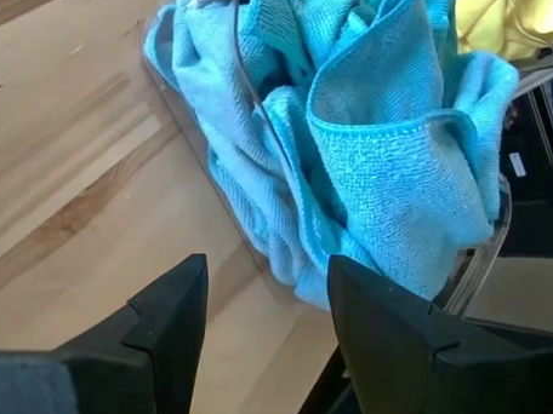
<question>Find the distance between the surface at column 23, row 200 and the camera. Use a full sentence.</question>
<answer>The camera depth at the surface at column 23, row 200 is 185 mm.</answer>
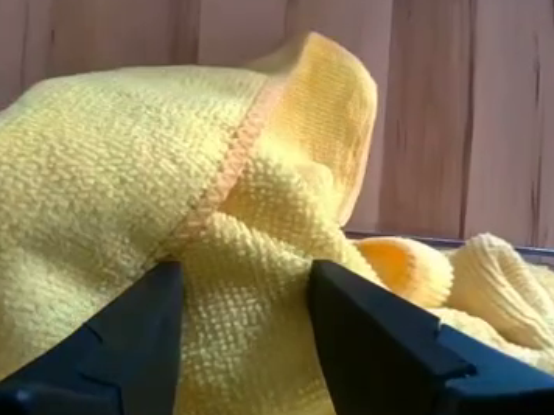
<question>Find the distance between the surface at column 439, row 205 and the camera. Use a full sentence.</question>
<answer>The camera depth at the surface at column 439, row 205 is 254 mm.</answer>
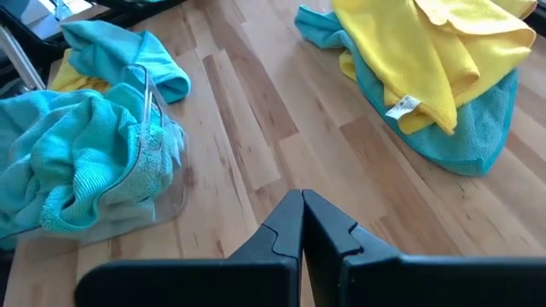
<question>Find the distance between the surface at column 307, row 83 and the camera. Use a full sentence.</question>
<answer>The camera depth at the surface at column 307, row 83 is 390 mm.</answer>
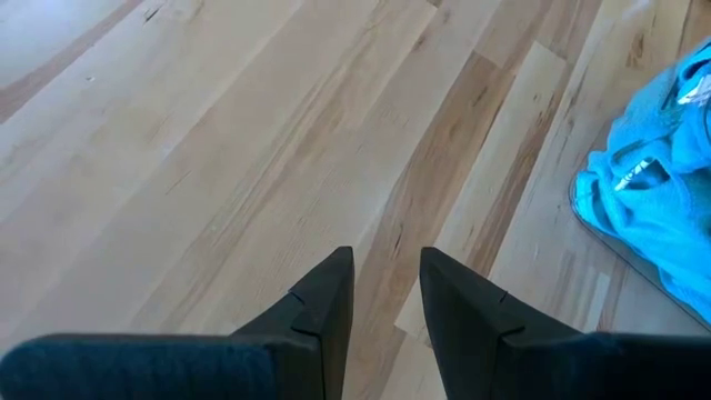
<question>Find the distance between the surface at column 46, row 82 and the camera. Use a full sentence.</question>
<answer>The camera depth at the surface at column 46, row 82 is 225 mm.</answer>
